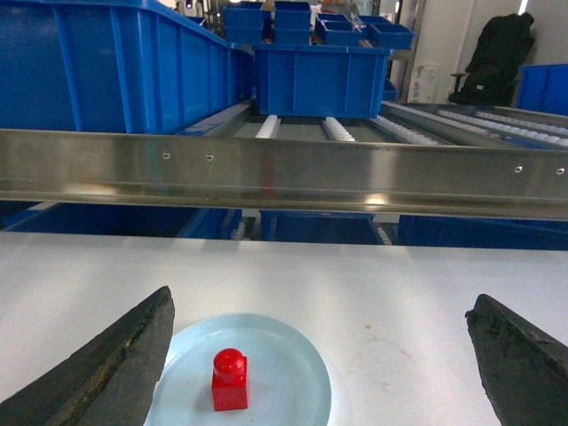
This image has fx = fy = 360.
The move that takes the tool tip to the red block seen at x=229, y=383, in its own frame, is 65 millimetres to the left, 207 millimetres down and 117 millimetres forward.
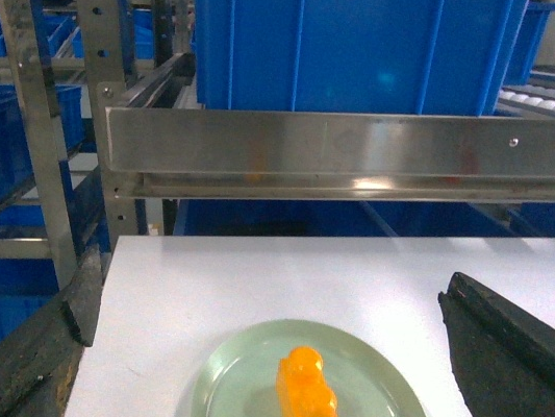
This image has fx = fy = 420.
The move that takes the tool tip to the blue bin seen at x=341, y=26, in its own frame, is 101 millimetres to the right, 8 millimetres up and 365 millimetres forward.
